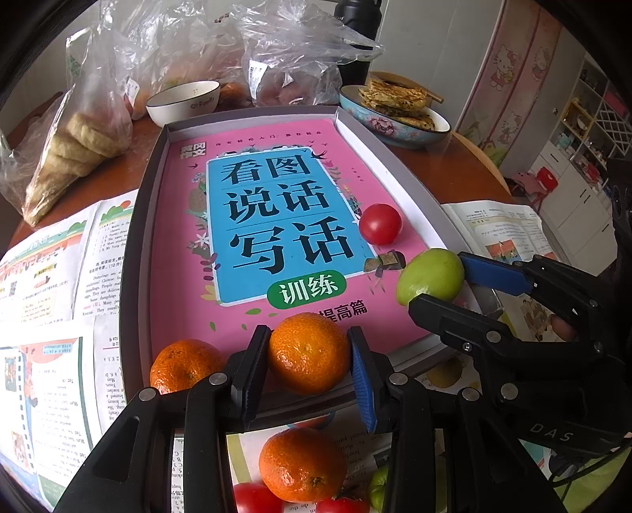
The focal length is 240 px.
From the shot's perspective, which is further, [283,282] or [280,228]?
[280,228]

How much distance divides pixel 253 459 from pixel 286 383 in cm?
6.0

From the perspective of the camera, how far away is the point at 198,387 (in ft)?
0.230

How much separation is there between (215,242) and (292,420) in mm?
128

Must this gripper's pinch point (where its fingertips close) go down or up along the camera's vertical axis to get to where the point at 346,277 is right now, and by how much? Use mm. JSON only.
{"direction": "up", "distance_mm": 30}

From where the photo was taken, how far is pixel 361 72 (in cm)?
40.4

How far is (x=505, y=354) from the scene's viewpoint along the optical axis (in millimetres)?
67

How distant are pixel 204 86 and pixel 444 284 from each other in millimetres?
417

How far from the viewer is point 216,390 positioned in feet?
0.230

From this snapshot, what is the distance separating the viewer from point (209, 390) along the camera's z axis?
0.069m

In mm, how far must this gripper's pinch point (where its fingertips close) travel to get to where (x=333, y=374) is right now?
37

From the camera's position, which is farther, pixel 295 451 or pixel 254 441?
pixel 254 441

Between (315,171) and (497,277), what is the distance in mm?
183

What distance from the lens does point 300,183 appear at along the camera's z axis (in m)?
0.209

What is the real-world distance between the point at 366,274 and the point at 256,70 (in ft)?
1.041

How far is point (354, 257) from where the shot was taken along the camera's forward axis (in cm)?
17.2

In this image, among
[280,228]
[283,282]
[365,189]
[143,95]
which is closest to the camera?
[283,282]

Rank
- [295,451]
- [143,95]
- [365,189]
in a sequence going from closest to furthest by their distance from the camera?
[295,451] → [365,189] → [143,95]

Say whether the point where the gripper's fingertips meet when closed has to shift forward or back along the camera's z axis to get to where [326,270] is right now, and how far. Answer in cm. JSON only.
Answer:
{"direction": "forward", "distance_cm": 3.3}

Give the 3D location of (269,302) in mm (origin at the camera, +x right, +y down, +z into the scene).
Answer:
(-25, 20, 146)

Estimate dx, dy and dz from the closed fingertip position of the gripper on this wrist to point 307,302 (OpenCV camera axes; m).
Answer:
(-0.002, -0.015, 0.018)

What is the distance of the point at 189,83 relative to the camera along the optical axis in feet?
0.895

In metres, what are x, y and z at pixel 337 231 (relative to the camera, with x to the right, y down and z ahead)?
(0.020, -0.030, 0.183)

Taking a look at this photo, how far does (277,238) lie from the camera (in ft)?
0.568

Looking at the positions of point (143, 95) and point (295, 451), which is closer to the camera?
point (295, 451)

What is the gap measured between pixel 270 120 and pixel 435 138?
0.739 feet

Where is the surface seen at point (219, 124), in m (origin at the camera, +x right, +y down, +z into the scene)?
(-0.111, -0.176, 0.243)
